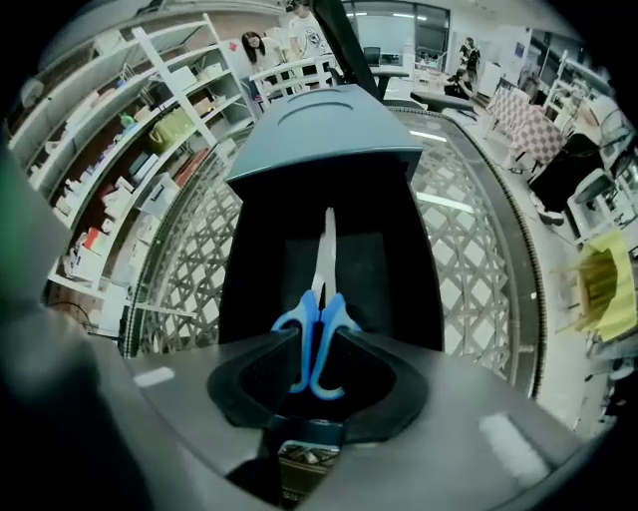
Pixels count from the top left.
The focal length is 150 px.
What's nearer the camera in this picture, point column 274, row 140 or point column 437, row 171? Reply in plain English.
It's point column 274, row 140.
What's the depth to point column 405, row 173? Reply in plain English.
The depth is 9.9 cm.
Which is nearer to us in this shot, point column 422, row 191 or point column 219, row 183? Reply in plain English.
Point column 422, row 191 is nearer the lens.
